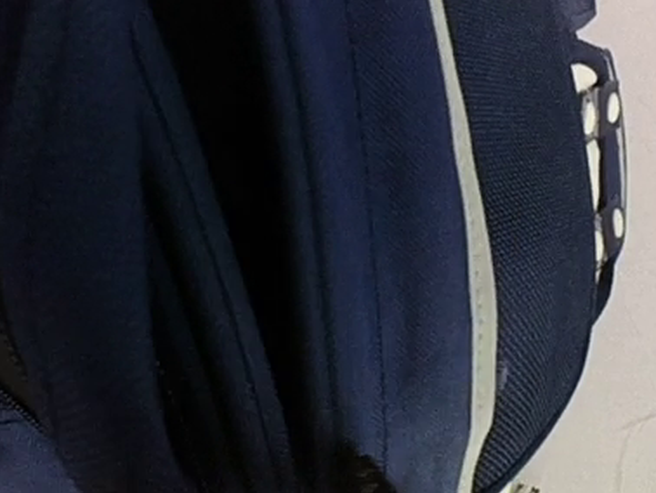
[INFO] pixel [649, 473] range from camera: 66 centimeters
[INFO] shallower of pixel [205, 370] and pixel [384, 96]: pixel [205, 370]
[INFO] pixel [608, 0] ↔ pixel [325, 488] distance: 80 centimeters
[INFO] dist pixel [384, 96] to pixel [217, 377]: 5 centimeters
